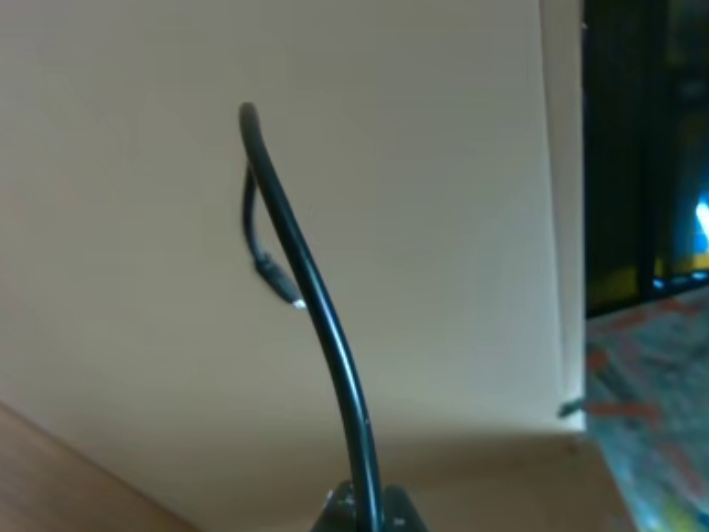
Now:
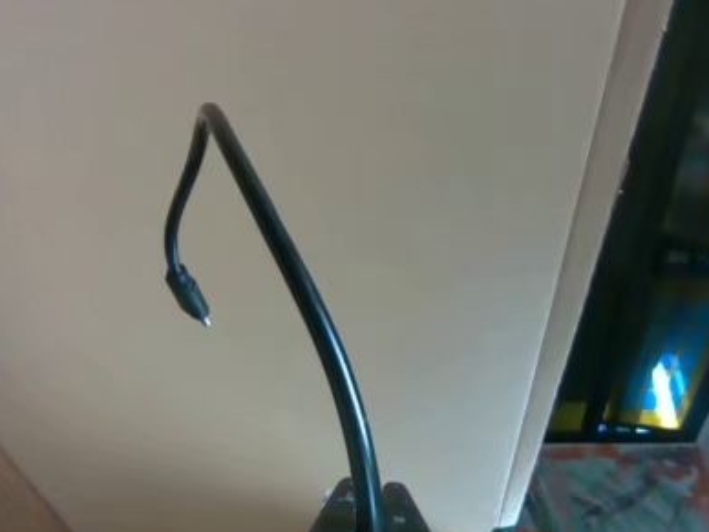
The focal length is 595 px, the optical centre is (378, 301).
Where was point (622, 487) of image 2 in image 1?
[692, 337]
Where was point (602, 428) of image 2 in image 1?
[657, 285]
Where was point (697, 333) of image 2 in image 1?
out of view
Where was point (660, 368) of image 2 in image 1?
[703, 207]
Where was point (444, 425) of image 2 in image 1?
[481, 320]
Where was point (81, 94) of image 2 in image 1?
[19, 101]
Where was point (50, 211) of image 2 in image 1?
[37, 226]
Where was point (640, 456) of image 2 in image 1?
[703, 301]
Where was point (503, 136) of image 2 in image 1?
[443, 7]
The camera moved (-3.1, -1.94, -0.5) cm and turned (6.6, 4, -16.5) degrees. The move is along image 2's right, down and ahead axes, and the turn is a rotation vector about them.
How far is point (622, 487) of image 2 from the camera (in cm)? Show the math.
Match in image 1: (692, 337)
Lens distortion: small
Corrected for the turn = (692, 337) rotated by (-6.6, -4, 16.5) degrees = (615, 485)
Shift in x = 615 - 622 = -7 px, too small to triangulate
Estimated depth ≈ 281.7 cm
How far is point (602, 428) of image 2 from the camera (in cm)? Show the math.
Match in image 1: (657, 285)
Lens distortion: small
Corrected for the turn = (657, 285) rotated by (-6.6, -4, 16.5) degrees = (595, 425)
Shift in x = 595 - 602 = -7 px, too small to triangulate
Estimated depth ≈ 292.6 cm
